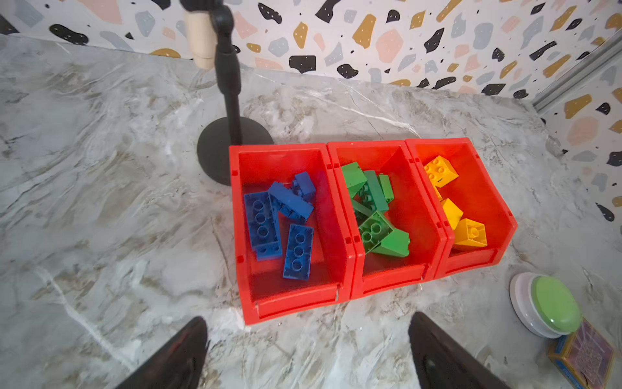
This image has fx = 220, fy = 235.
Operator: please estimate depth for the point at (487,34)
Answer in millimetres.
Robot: ~441 mm
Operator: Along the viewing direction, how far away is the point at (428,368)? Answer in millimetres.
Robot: ~80 mm
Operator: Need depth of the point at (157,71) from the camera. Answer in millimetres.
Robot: ~371 mm
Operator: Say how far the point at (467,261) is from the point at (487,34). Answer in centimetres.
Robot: ~44.3 cm
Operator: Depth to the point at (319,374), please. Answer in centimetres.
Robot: ~25.0 cm
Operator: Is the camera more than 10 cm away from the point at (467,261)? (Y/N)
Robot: Y
